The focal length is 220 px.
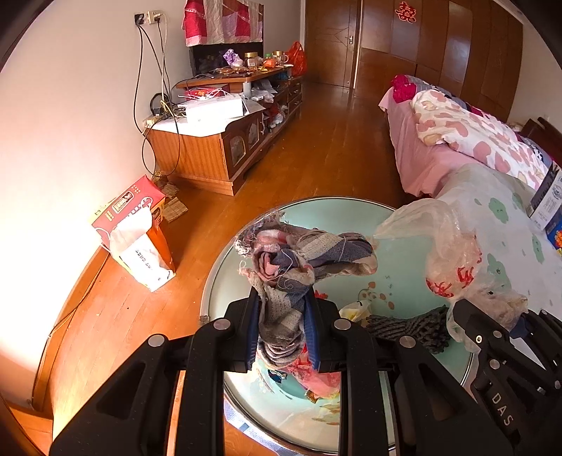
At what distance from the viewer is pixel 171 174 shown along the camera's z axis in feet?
3.615

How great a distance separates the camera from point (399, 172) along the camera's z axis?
45.41 inches

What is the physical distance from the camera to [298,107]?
192.9 cm

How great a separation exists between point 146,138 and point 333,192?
3.478ft

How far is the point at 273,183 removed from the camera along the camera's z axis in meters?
1.179

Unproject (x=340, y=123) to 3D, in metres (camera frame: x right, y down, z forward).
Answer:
(0.563, -1.018, 1.834)

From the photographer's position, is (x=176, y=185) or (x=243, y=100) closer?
(x=243, y=100)

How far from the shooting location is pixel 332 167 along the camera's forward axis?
1.308 meters

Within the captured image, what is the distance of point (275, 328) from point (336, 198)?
14.4cm

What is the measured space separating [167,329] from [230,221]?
1.850 feet

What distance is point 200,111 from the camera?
0.735 meters

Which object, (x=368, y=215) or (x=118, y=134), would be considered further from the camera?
(x=118, y=134)

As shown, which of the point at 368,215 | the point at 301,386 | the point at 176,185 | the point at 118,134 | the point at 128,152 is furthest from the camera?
the point at 176,185

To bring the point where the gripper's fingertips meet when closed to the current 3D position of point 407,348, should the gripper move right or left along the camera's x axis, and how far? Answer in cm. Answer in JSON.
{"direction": "right", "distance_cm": 4.5}

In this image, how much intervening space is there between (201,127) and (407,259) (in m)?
0.876

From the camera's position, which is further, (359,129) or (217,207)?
(359,129)

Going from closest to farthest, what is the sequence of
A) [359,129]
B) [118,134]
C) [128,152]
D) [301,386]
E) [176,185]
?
[301,386] → [118,134] → [128,152] → [176,185] → [359,129]

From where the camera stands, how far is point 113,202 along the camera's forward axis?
0.716m

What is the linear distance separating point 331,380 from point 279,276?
0.176m

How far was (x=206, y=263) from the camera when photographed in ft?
2.787

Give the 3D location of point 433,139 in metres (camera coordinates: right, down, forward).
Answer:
(0.634, -0.379, 0.678)

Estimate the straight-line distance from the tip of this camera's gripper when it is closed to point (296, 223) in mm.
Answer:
92

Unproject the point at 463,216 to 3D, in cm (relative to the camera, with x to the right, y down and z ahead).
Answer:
(21.0, -1.6, 18.4)

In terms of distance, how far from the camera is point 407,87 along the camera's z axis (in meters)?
1.183

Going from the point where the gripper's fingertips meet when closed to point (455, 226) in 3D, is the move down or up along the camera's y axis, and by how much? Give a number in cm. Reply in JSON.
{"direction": "up", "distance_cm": 3.8}

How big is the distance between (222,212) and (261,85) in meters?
0.903

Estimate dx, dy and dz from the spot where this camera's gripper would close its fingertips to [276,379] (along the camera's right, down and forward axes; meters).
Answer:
(-0.006, 0.177, 0.125)
